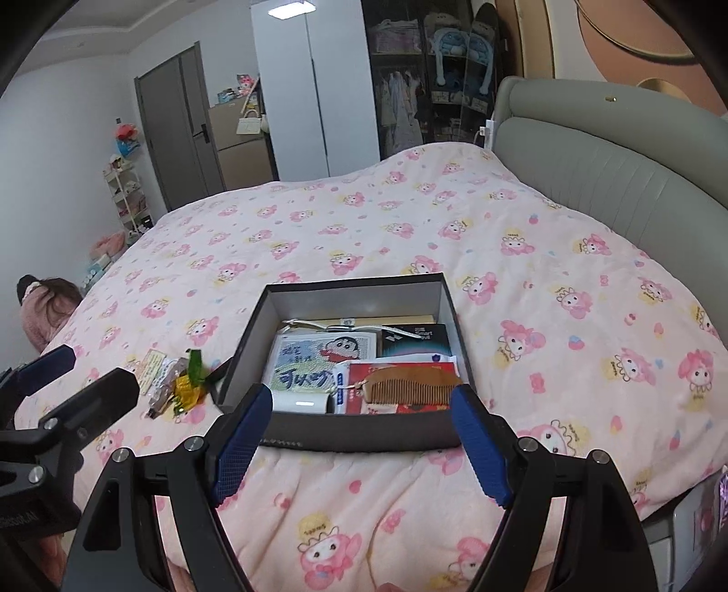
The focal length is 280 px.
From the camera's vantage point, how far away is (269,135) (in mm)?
1740

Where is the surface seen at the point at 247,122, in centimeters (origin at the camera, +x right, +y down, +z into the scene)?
(-84.4, -140.3, 163.0)

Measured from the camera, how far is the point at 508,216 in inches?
24.12

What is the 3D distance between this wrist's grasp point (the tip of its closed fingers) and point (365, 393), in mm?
208

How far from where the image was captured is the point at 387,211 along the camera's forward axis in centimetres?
87.9

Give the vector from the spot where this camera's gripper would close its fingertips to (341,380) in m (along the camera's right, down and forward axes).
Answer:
(-0.024, 0.052, 0.217)

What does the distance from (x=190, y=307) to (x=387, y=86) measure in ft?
6.302

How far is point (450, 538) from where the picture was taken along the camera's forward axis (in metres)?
0.214

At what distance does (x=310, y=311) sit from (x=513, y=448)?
44.3cm

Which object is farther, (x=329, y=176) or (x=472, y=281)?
(x=329, y=176)

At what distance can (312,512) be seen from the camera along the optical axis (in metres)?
0.266

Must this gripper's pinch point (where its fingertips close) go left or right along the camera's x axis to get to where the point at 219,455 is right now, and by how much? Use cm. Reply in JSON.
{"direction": "left", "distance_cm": 4.2}

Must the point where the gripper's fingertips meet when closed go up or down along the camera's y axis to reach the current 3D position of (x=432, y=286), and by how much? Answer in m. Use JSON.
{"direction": "up", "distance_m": 0.076}

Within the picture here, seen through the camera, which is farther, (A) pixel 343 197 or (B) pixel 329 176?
(B) pixel 329 176

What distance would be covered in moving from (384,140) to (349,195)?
1157mm

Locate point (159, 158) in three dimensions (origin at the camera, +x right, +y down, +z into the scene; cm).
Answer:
(-212.6, -161.2, 207.4)

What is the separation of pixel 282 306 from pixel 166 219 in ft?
4.156

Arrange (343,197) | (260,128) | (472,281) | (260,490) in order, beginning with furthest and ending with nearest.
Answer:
1. (260,128)
2. (343,197)
3. (472,281)
4. (260,490)

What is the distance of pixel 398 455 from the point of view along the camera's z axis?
32.2cm

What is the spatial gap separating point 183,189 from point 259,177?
1.157m

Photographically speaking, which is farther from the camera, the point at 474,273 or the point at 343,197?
the point at 343,197

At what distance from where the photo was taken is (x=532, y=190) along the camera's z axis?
66.4cm

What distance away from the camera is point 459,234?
661 mm

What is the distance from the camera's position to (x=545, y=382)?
311 millimetres

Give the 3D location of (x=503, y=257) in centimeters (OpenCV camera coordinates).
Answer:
(30.9, -11.5, 54.3)

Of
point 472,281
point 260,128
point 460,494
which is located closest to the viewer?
point 460,494

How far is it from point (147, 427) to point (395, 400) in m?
0.432
